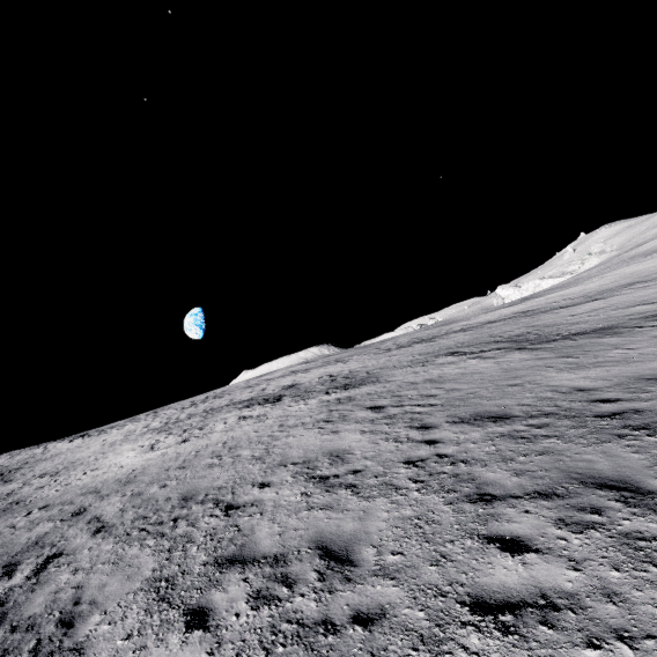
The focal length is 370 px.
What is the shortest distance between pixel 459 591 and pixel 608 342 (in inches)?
562

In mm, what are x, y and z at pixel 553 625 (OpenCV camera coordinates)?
(2086, 2759, 3482)

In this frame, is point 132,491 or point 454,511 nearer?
point 454,511

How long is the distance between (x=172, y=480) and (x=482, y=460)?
9.55 meters

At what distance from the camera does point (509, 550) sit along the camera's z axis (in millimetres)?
4601

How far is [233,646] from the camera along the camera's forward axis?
13.9 feet

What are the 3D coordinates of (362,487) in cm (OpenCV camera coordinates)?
(67, 317, 740)

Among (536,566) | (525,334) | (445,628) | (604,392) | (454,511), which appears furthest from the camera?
(525,334)

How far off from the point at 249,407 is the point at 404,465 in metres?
18.5

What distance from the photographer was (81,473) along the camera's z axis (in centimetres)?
2047

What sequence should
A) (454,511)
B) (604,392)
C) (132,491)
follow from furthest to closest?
(132,491), (604,392), (454,511)

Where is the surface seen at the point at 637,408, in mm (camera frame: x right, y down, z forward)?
(6444, 1688, 7763)

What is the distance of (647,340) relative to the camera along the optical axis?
13.4m

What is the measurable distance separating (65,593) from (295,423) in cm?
895

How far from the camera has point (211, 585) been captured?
18.0 ft

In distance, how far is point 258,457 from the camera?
37.9 feet

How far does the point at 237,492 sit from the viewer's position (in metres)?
9.07

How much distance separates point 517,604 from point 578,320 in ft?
73.1

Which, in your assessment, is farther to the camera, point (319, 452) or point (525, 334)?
point (525, 334)

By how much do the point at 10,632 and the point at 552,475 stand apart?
8773 millimetres

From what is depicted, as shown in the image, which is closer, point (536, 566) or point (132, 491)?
point (536, 566)

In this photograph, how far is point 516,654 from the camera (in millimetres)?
3304

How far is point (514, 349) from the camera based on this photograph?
18.2m
